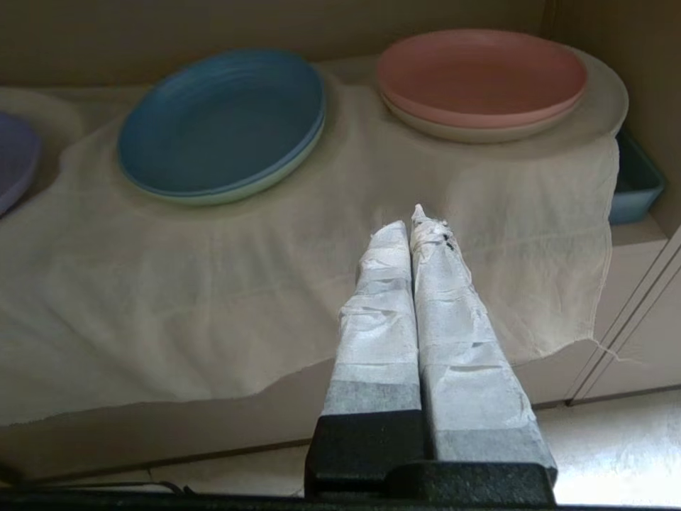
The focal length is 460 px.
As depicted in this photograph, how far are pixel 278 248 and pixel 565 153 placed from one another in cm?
24.1

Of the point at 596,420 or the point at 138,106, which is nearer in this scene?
the point at 138,106

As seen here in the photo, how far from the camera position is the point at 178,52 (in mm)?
544

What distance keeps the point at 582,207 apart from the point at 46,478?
2.709 ft

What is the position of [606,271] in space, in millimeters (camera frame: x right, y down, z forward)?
(248, 15, 408)

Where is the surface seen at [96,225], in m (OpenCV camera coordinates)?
(-0.200, -0.025, 0.392)

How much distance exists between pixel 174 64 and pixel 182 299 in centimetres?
32.5

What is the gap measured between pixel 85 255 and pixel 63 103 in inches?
8.15

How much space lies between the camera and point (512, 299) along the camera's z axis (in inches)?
15.49

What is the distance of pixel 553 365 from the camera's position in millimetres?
554

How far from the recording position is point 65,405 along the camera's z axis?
491 mm

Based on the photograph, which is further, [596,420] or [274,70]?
[596,420]

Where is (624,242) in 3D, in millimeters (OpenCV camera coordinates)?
(255, -12, 391)

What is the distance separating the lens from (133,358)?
0.418 m

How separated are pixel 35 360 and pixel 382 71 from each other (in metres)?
0.400

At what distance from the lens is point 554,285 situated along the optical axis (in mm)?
399

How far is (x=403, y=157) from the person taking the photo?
1.246 ft

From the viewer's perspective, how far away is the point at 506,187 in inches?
14.06

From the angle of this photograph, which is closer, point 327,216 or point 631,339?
point 327,216

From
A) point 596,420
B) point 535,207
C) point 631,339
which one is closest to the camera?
point 535,207

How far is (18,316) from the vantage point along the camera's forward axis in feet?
1.262

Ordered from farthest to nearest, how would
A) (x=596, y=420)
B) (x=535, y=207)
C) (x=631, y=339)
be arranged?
(x=596, y=420), (x=631, y=339), (x=535, y=207)

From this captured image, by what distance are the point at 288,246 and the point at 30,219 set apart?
21.9 centimetres
